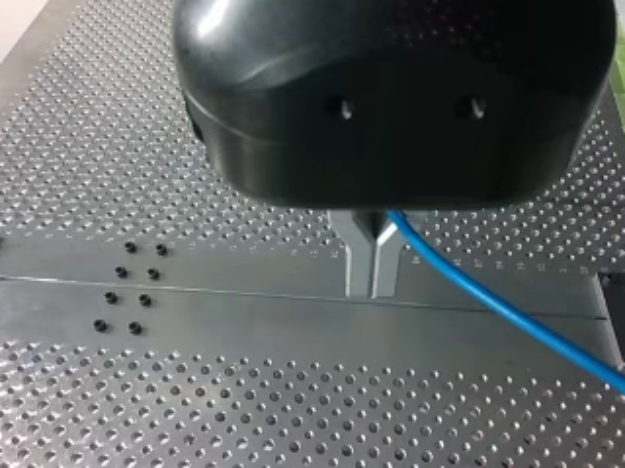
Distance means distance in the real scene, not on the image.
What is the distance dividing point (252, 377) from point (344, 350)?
8.1 centimetres

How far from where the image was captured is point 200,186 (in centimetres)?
64.1

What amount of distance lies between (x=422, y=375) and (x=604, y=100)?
47.7cm

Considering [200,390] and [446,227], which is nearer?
[200,390]

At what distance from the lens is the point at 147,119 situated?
717 millimetres

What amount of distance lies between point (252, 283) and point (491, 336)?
22.0 cm

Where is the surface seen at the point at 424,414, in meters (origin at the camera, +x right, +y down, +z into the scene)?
(0.089, 0.143, 0.464)

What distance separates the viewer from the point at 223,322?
522 millimetres

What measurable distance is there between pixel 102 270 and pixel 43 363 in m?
0.103

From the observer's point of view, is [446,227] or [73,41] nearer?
[446,227]

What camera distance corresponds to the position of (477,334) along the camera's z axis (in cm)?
51.5

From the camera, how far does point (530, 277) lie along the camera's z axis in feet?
1.826

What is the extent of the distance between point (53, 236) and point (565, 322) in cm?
49.0

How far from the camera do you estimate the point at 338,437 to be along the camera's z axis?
0.454 m

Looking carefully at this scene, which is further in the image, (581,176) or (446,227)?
(581,176)

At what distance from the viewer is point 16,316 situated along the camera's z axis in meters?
0.527

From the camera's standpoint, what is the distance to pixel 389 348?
1.656 feet

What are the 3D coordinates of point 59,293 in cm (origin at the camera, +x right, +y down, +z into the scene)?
(-22.9, 5.4, 54.4)

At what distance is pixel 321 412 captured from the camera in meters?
0.465

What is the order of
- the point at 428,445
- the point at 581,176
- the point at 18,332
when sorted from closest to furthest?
the point at 428,445 < the point at 18,332 < the point at 581,176

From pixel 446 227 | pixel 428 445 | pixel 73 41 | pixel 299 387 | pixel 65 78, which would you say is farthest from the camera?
pixel 73 41

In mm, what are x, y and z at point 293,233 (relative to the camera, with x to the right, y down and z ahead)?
(-19, -1, 596)

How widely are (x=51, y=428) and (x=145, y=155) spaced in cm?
32.2
